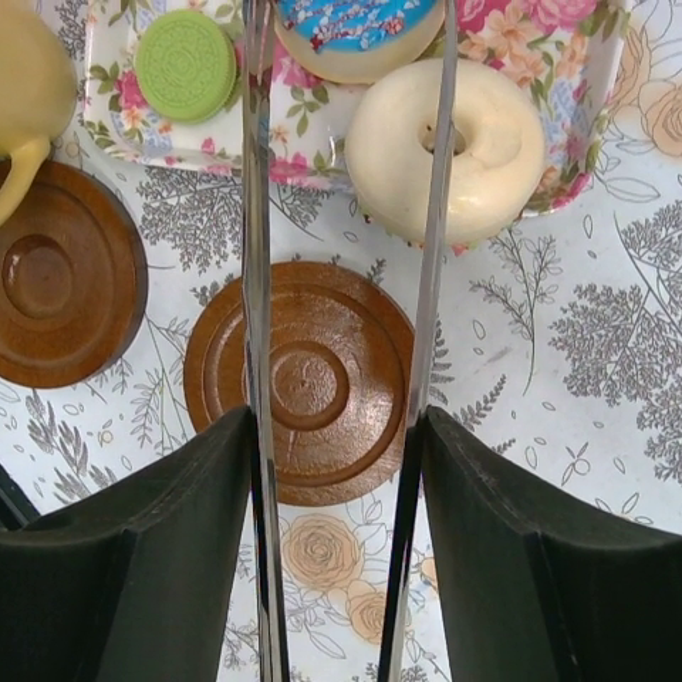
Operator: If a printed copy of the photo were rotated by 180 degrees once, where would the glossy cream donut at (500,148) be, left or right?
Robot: left
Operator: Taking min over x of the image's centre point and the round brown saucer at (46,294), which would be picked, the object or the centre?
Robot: the object
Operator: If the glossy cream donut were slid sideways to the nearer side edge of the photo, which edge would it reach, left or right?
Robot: right
